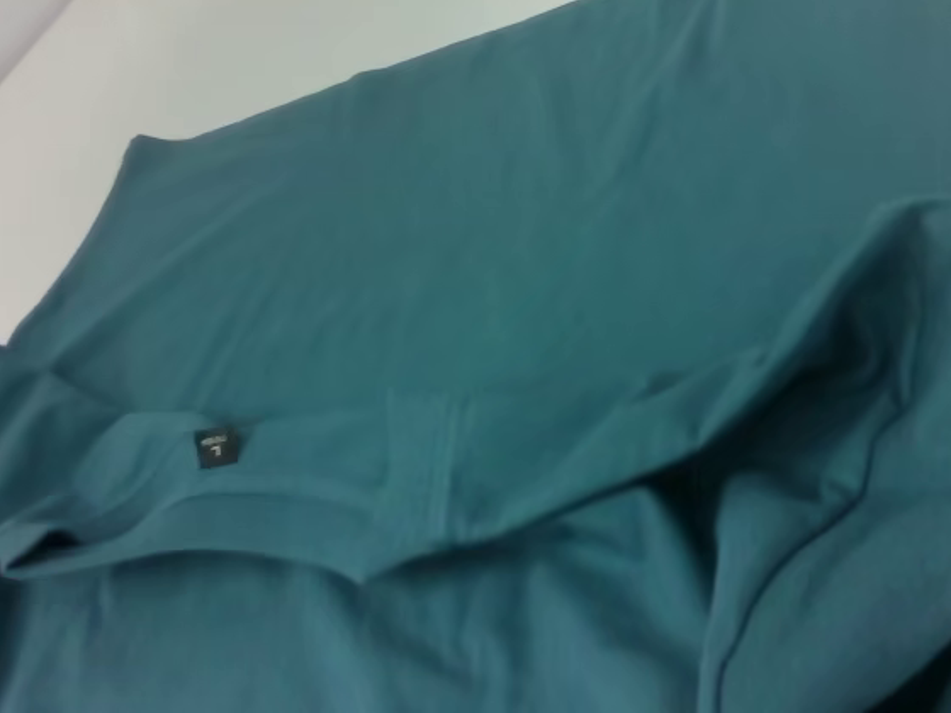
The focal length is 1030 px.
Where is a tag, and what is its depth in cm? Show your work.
Position in the image: (219, 442)
Edges: (197, 450), (239, 443)
Apparent span = sqrt((239 - 197)^2 + (450 - 443)^2) = 43 px
True span ≈ 1.8 cm
Depth = focal length * true span / apparent span = 1030 * 1.8 / 43 = 43.1 cm
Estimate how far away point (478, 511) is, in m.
0.335
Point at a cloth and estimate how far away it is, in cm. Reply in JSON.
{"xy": [593, 331], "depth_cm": 37.1}
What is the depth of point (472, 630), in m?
0.305
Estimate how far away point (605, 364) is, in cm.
35.7
